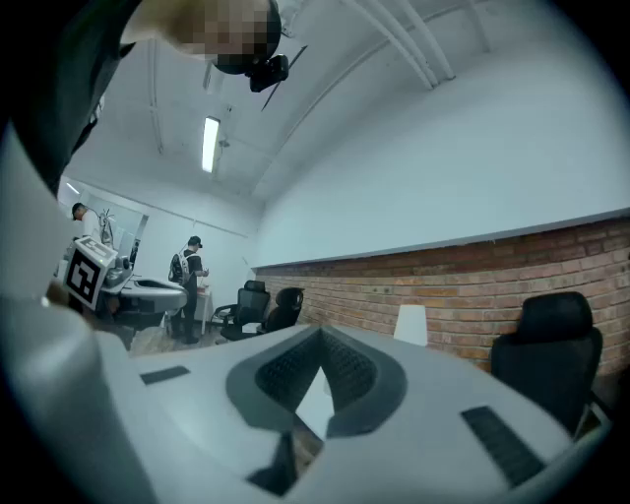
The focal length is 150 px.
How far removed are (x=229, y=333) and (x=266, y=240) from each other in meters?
1.579

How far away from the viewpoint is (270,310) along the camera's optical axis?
212.0cm

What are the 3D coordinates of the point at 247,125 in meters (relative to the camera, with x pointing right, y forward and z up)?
(-0.998, 1.567, 1.746)

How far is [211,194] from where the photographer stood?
8.883 ft

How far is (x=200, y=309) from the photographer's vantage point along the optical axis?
2.213 metres

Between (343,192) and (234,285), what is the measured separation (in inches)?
111.26

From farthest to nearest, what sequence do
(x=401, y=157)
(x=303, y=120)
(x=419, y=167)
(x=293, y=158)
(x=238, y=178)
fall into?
(x=238, y=178)
(x=293, y=158)
(x=303, y=120)
(x=401, y=157)
(x=419, y=167)

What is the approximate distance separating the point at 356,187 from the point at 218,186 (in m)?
3.218

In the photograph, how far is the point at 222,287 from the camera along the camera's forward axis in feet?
8.795

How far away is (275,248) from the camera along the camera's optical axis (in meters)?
2.130

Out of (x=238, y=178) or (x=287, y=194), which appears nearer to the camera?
(x=287, y=194)

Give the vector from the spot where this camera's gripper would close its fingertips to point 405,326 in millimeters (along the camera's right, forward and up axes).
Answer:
(380, 461, -273)

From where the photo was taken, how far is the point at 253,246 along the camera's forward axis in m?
3.206

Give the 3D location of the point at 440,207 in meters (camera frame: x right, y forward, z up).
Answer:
(0.604, 0.615, 0.227)

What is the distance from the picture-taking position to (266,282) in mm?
2452

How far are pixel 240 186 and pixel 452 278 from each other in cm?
371.7

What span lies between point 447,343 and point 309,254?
120.5 cm

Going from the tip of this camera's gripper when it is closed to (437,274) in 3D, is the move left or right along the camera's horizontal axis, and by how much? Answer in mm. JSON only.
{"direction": "right", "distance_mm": 634}

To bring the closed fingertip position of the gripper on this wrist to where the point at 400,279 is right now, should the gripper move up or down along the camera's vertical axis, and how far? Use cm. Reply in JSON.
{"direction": "down", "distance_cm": 10.9}

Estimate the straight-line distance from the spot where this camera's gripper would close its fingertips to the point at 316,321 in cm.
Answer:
130.8

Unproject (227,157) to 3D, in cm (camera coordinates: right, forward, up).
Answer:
(-161.2, 210.6, 166.7)

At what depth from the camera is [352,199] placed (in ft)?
3.700

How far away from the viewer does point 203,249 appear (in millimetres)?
2552

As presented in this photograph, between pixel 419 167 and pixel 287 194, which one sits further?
pixel 287 194

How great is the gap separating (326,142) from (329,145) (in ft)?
0.515

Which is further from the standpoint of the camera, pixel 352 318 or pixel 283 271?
pixel 283 271

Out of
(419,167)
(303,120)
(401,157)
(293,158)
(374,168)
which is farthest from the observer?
(293,158)
